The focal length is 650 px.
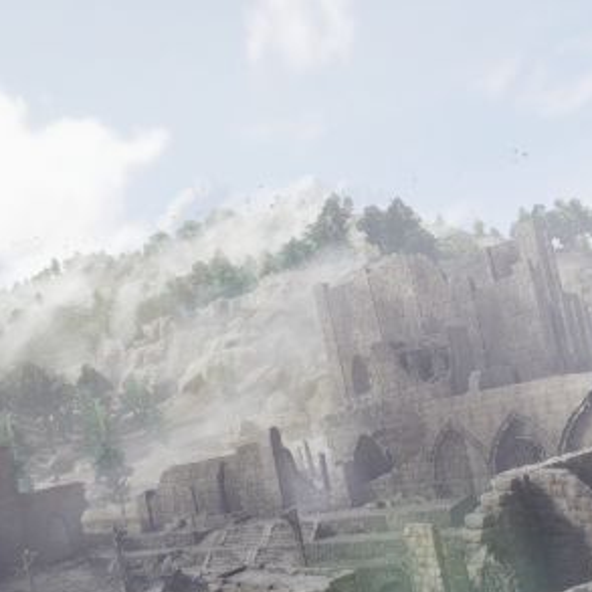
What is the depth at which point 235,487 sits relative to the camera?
47674 millimetres

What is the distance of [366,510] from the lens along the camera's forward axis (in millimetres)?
39524

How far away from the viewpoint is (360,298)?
64317 mm

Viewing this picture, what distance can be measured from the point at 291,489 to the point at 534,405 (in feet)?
59.0

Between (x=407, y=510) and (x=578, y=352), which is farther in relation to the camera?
(x=578, y=352)

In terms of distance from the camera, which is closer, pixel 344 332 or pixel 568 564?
pixel 568 564

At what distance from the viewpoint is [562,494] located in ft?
75.5

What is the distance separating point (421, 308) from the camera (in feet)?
201

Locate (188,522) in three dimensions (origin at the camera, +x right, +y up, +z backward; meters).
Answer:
(-8.32, -17.73, -47.39)

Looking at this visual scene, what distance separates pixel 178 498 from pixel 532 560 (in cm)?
3338

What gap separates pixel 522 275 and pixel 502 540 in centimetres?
3660

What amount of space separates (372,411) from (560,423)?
26.5 meters

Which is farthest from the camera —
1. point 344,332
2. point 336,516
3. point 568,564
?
point 344,332

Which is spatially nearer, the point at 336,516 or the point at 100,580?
the point at 336,516

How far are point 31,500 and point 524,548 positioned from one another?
1797 inches

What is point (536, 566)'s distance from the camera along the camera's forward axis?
2340cm

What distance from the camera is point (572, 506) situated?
22712 mm

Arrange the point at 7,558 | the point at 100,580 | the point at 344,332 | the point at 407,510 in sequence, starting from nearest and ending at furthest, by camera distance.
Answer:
the point at 407,510
the point at 100,580
the point at 7,558
the point at 344,332

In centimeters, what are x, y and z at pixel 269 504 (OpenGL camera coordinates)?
(-192, -1535, -4504)

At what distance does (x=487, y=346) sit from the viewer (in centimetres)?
5758

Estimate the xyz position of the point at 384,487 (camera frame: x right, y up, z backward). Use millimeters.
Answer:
(5717, -12622, -40560)

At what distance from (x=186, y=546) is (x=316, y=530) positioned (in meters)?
12.2

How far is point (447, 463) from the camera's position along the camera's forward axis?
38.4 m
